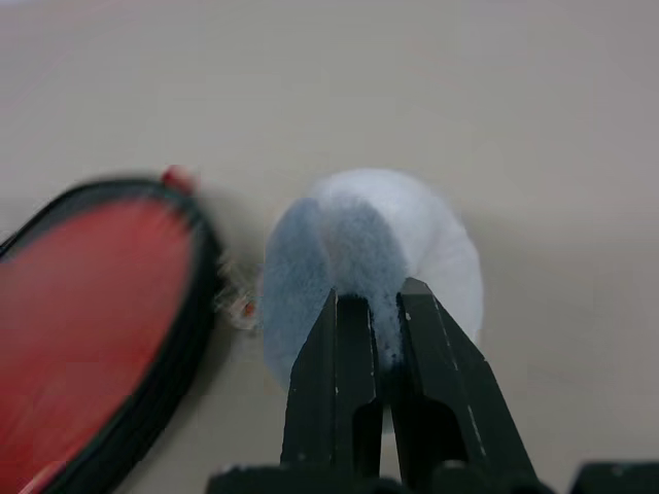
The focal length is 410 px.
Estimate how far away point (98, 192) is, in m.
0.248
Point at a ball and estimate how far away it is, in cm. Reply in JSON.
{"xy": [360, 247], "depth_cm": 8.2}
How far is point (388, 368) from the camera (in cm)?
7.1
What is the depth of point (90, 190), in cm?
25.2
